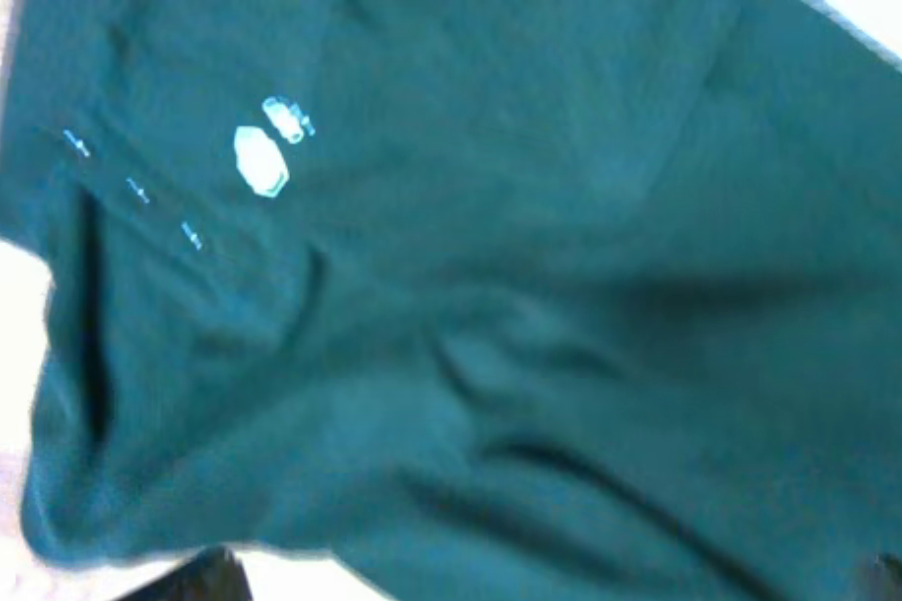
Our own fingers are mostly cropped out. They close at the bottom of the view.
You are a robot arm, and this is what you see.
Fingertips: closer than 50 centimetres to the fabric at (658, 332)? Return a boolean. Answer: true
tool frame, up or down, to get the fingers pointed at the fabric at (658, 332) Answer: down
